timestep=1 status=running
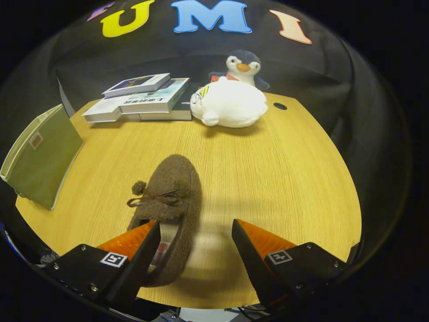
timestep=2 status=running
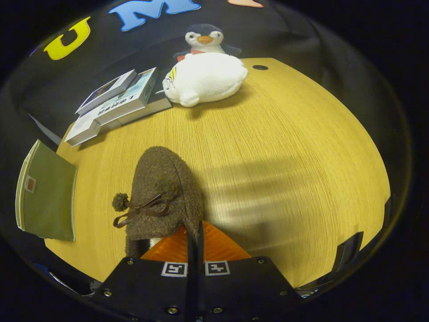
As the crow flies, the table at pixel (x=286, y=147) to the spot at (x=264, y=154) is 4.4 centimeters.
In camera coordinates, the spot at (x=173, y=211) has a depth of 12.3 centimeters.
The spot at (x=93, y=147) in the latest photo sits 33.1 centimeters from the camera.
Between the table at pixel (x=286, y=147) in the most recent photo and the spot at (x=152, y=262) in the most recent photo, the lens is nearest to the spot at (x=152, y=262) in the most recent photo.
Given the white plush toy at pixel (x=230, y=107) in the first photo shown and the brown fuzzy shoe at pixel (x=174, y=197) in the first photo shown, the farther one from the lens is the white plush toy.
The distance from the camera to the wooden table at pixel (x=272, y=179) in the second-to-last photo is 27.1 centimeters.
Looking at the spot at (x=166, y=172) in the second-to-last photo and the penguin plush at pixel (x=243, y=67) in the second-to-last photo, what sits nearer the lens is the spot at (x=166, y=172) in the second-to-last photo.
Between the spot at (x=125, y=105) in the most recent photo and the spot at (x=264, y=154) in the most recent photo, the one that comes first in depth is the spot at (x=264, y=154) in the most recent photo.
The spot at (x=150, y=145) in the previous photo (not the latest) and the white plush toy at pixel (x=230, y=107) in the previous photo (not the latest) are 21.2 centimeters apart.
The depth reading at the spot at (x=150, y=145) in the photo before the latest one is 32.6 centimeters.
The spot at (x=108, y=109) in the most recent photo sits 28.9 centimeters from the camera.
